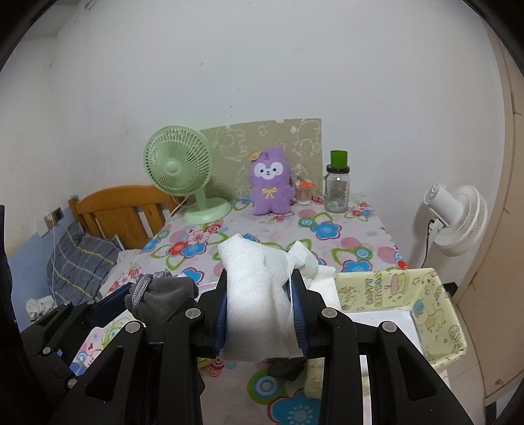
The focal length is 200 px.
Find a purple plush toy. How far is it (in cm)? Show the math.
Pixel: (270, 171)
Endpoints: (250, 183), (289, 180)
Size in pixels = sqrt((289 - 250)^2 + (183 - 180)^2) = 39 px
Physical size: about 12.5 cm
Depth = focal length * physical size / size in pixels = 200 * 12.5 / 39 = 64.1 cm
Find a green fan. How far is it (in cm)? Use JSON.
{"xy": [177, 155], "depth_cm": 48.9}
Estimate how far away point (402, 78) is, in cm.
44.0
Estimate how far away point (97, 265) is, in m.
0.75
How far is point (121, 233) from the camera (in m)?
0.95
